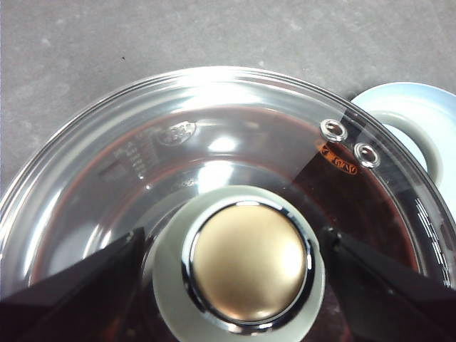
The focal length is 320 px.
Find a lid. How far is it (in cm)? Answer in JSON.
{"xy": [184, 135], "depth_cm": 20.3}
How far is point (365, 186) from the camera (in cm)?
19.3
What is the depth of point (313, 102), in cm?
20.3
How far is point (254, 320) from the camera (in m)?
0.103
